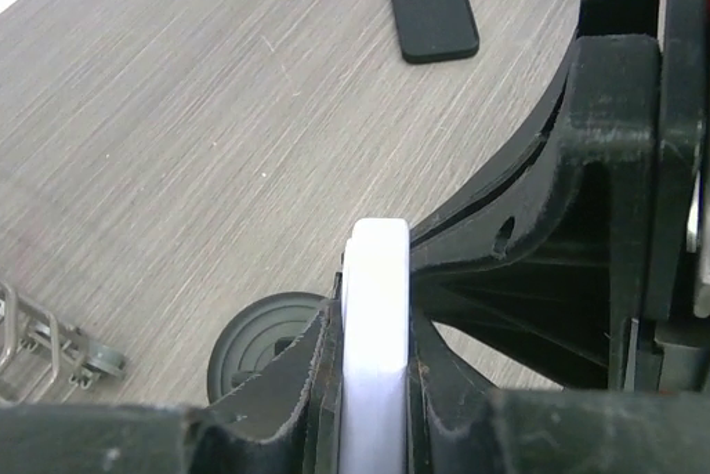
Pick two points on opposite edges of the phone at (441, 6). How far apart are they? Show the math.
Real span ≈ 7.4 cm
Opposite edges: (395, 15), (469, 2)
Span in pixels = √((469 - 395)² + (15 - 2)²) = 75 px
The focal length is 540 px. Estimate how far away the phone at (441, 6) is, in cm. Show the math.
Distance = focal length × real span / span in pixels = 540 × 7.4 / 75 = 53.3 cm
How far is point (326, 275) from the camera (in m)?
0.414
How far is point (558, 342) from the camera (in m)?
0.137
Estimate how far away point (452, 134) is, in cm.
47.1
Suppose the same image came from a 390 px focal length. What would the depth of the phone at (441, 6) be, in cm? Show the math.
Distance = focal length × real span / span in pixels = 390 × 7.4 / 75 = 38.5 cm
